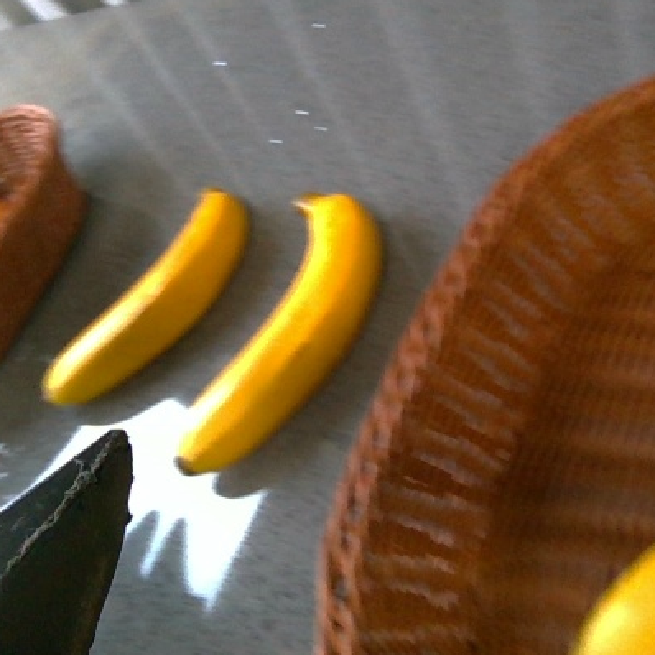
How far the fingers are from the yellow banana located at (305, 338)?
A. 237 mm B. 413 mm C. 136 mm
A.
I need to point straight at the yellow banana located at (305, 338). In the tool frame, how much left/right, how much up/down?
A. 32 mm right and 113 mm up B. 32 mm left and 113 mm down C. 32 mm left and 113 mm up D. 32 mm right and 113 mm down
B.
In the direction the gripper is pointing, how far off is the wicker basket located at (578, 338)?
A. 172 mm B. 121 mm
A.
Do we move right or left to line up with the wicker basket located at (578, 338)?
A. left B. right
B.
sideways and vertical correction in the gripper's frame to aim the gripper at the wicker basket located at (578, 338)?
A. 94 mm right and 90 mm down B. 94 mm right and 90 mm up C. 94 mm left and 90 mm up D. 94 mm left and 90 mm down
A.
